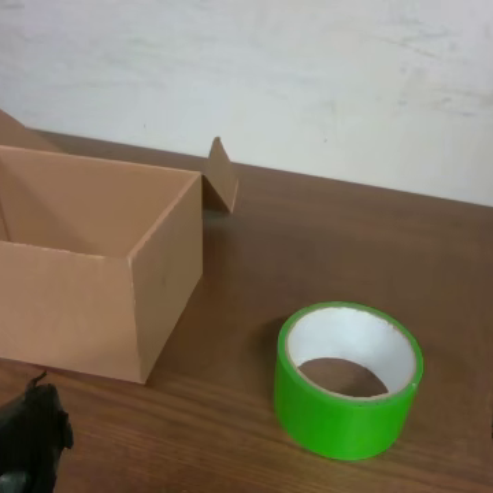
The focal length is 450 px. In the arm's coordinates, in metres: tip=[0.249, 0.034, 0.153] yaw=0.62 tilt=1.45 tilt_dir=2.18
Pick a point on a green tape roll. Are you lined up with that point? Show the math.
Green tape roll: pixel (347, 426)
Going straight down, the gripper lands: below the picture
Offset right in the picture ≈ 0.047 m
Offset up in the picture ≈ 0.095 m
Picture right, in the arm's axes = (cos(yaw), sin(yaw)) = (cos(0.62), sin(0.62)) = (0.814, 0.581)
Picture up, in the arm's axes = (-sin(yaw), cos(yaw)) = (-0.581, 0.814)
Move = offset right × picture right + offset up × picture up = 0.047 × (0.814, 0.581) + 0.095 × (-0.581, 0.814) = (-0.017, 0.105) m
Goal = tip + move = (0.249, 0.034) + (-0.017, 0.105) = (0.232, 0.139) m
Distance to move = √((-0.017)² + 0.105²) = 0.106 m
Lined up (within 0.02 m)? 0.106 ≥ 0.02, so no
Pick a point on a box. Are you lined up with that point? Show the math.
Box: pixel (30, 259)
Going straight down, the gripper lands: below the picture
Offset right in the picture ≈ -0.139 m
Offset up in the picture ≈ 0.148 m
Picture right, in the arm's axes = (cos(yaw), sin(yaw)) = (cos(0.62), sin(0.62)) = (0.814, 0.581)
Picture up, in the arm's axes = (-sin(yaw), cos(yaw)) = (-0.581, 0.814)
Move = offset right × picture right + offset up × picture up = -0.139 × (0.814, 0.581) + 0.148 × (-0.581, 0.814) = (-0.199, 0.040) m
Goal = tip + move = (0.249, 0.034) + (-0.199, 0.040) = (0.050, 0.074) m
Distance to move = √((-0.199)² + 0.040²) = 0.203 m
Lined up (within 0.02 m)? 0.203 ≥ 0.02, so no
